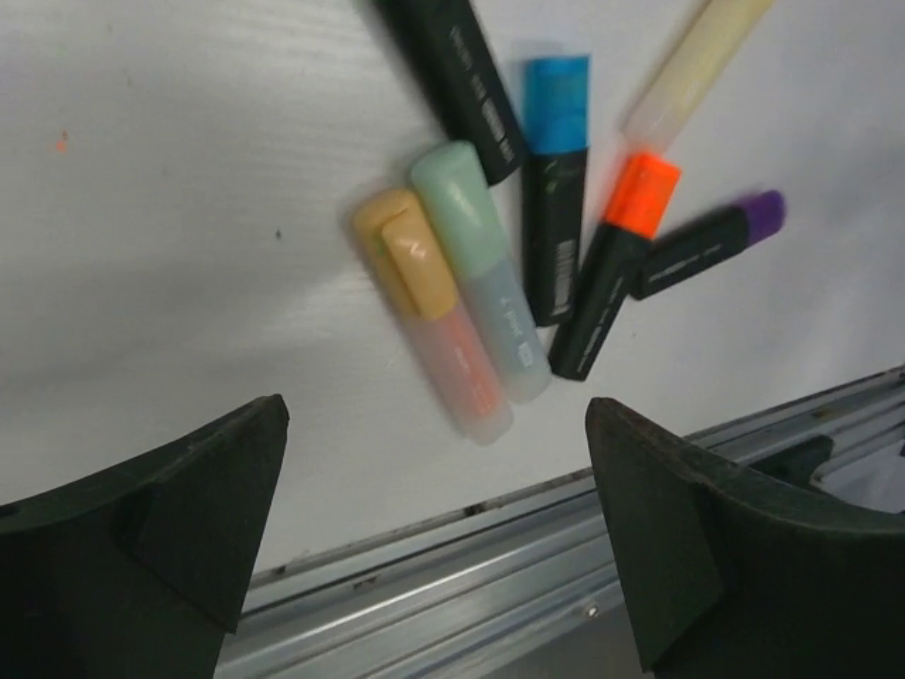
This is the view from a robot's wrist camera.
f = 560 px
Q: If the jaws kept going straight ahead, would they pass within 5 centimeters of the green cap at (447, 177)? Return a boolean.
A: True
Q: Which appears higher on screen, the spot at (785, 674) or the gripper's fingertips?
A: The gripper's fingertips
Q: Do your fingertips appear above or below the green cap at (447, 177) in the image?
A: Below
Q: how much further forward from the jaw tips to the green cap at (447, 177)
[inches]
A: 3.0 inches
